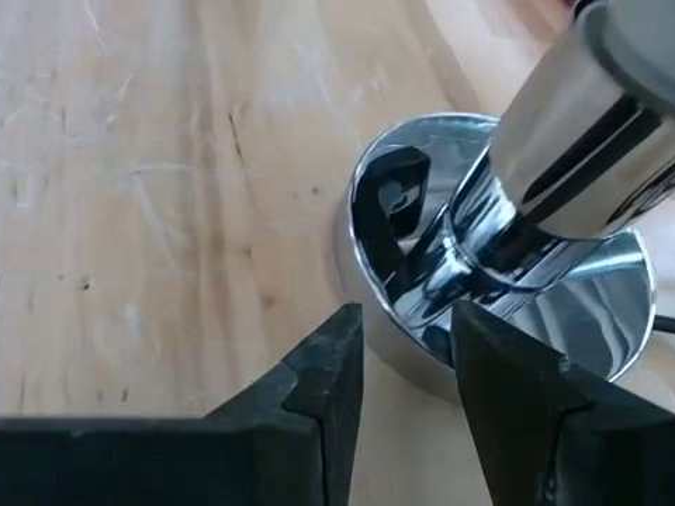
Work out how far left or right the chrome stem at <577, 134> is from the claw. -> 2.7 centimetres right
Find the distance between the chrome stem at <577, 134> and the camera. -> 7.9 centimetres
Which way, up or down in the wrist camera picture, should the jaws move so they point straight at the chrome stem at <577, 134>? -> up
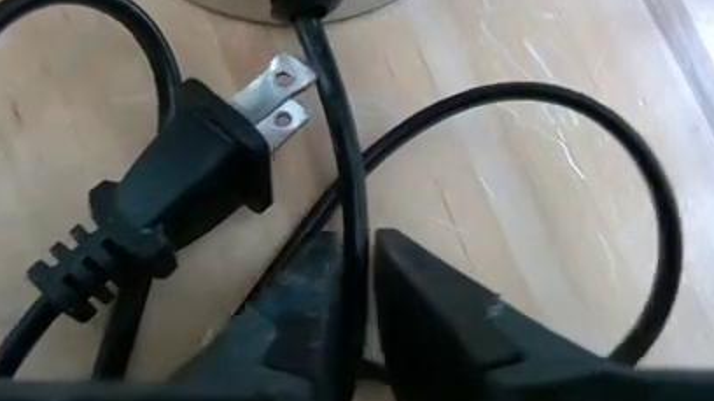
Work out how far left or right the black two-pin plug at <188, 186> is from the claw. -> 2.6 centimetres left
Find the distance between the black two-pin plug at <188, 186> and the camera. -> 8.4 centimetres
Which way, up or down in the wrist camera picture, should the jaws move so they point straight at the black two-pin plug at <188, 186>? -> up
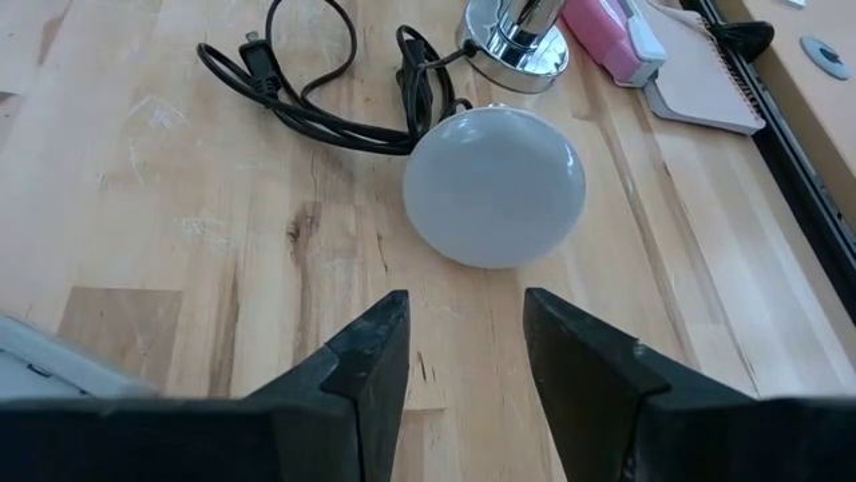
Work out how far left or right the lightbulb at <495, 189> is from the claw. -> 2.6 centimetres right
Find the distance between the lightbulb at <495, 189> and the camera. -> 22.9 centimetres
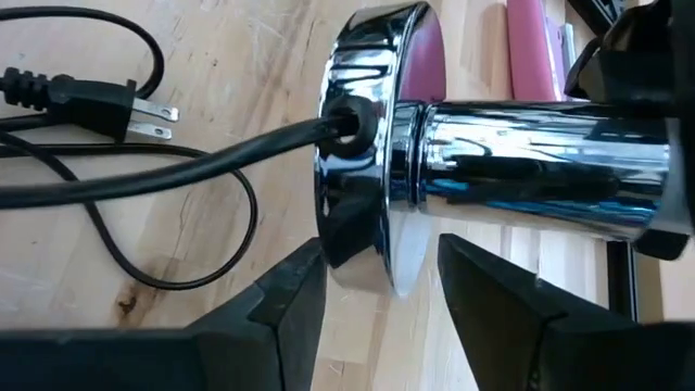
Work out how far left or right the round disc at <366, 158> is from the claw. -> 0.5 centimetres left
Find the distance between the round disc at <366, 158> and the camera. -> 8.7 centimetres
